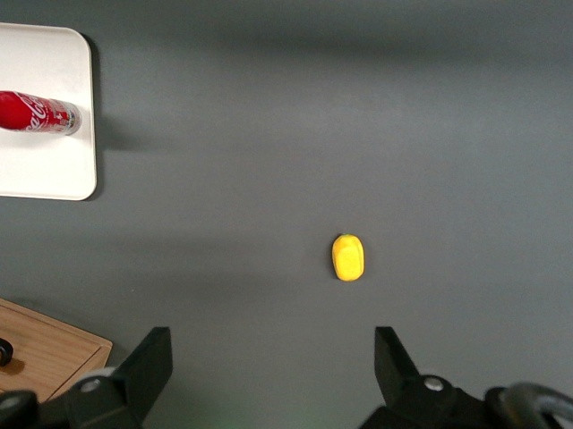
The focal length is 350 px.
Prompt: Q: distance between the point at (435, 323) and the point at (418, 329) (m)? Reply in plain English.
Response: The estimated distance from the point at (418, 329) to the point at (435, 323) is 0.032 m.

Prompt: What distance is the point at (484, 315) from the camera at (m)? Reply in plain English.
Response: From the viewpoint of this photo, the point at (484, 315) is 0.621 m away.

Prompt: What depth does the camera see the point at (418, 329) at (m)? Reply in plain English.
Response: From the viewpoint of this photo, the point at (418, 329) is 0.624 m away.

